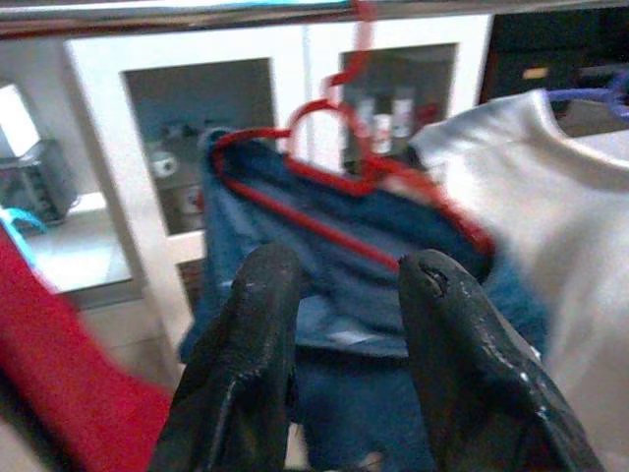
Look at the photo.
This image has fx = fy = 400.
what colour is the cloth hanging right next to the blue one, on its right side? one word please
white
What is the distance between the spot at pixel column 108, row 128 and pixel column 389, row 122, measured point to point? I need it in cm.
53.1
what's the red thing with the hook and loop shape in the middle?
it's a red clothes hanger.
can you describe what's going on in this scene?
a dark two-fingered gripper is facing some clothes hung from a metal rail, including a blue one in the middle, a white one on the right and something red on the left. behind them there's a white-framed cabinet with glass doors and a few items inside. the picture is a bit blurry.
